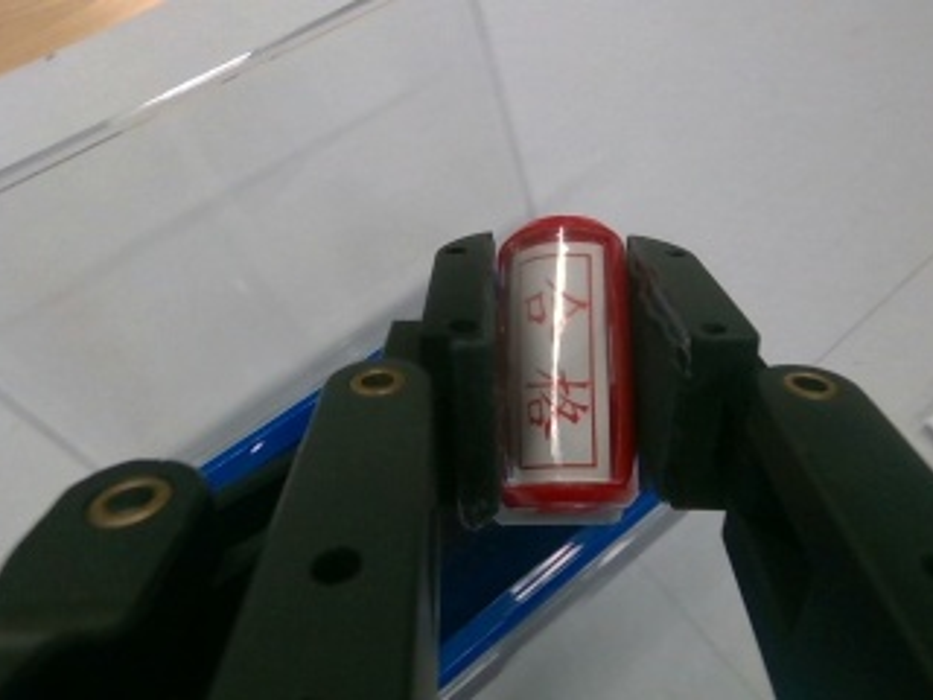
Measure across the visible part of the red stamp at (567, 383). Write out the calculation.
Actual size ≈ 5.0 cm
Endpoints: (567, 217), (567, 520)
Size in pixels = 520 - 217 = 303 px
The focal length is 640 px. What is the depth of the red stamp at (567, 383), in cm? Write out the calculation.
Depth = focal length × actual size / size in pixels = 640 × 5.0 / 303 = 10.6 cm
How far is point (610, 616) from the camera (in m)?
0.166
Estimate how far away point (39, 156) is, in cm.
24.1
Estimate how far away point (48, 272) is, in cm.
21.6
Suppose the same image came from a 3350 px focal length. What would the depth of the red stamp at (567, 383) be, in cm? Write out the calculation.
Depth = focal length × actual size / size in pixels = 3350 × 5.0 / 303 = 55.3 cm
